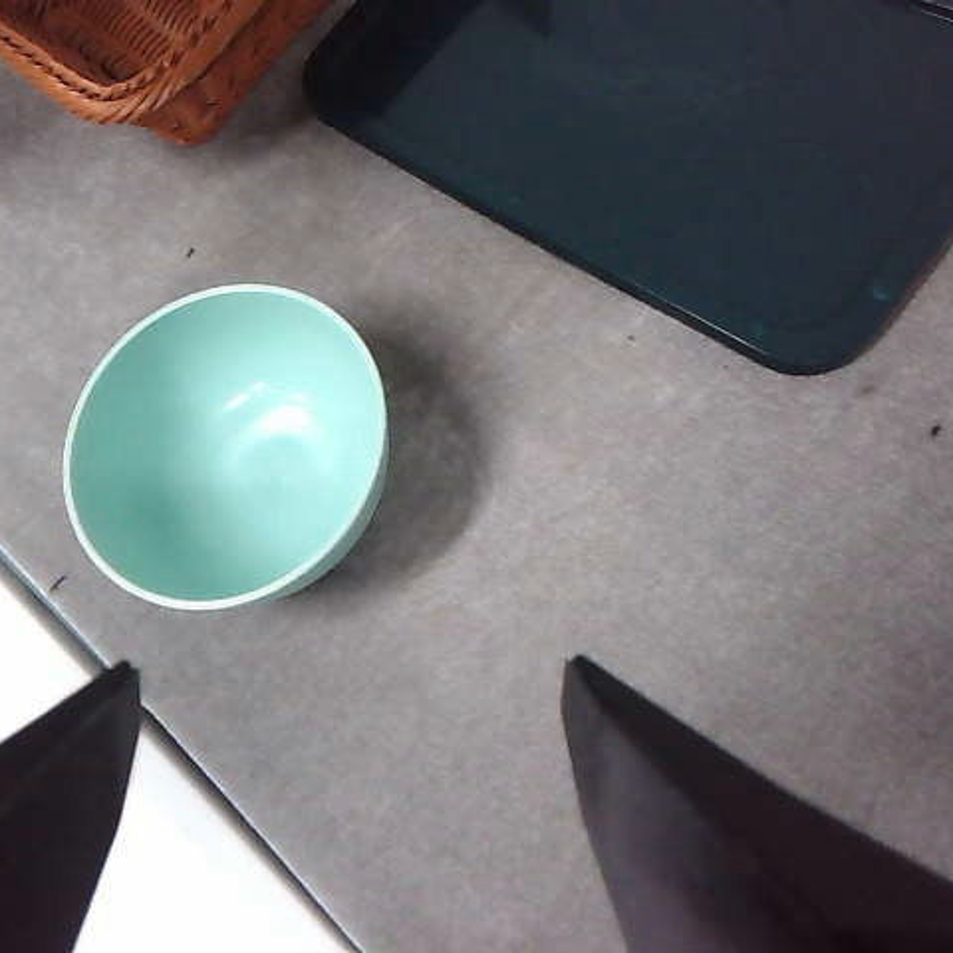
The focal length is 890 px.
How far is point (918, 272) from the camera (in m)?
0.31
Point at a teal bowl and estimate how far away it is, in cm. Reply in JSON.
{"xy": [225, 447], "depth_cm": 36.4}
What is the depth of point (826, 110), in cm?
33.7
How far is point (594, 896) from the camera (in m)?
0.28
